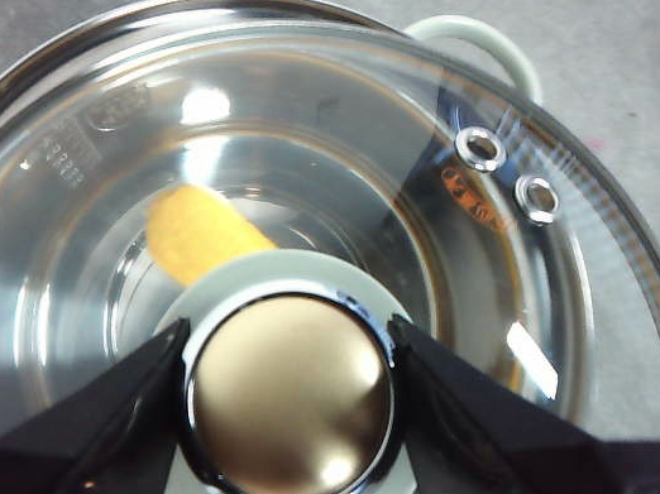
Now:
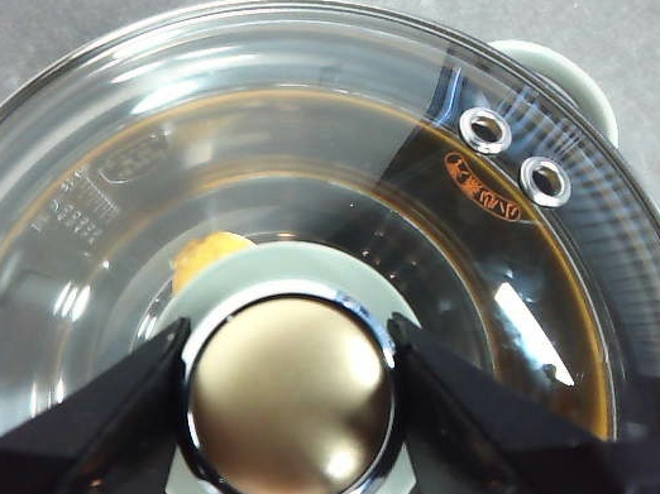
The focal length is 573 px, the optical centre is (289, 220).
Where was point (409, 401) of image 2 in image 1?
on the gripper
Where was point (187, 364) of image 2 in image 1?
moved
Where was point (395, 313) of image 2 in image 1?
moved
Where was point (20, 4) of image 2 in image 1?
out of view
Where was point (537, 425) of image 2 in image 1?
on the gripper
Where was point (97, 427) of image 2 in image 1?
on the gripper
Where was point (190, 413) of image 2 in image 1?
moved
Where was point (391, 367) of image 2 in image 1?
moved
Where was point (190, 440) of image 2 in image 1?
moved
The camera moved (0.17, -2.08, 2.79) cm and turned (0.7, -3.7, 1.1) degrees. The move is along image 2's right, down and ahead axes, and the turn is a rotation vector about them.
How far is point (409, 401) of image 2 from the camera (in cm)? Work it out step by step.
Match in image 1: it moves with the camera, so can't triangulate
Estimated depth: about 11.5 cm
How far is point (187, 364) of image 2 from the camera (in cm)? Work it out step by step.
Match in image 1: it moved, so can't triangulate
Estimated depth: about 11.3 cm
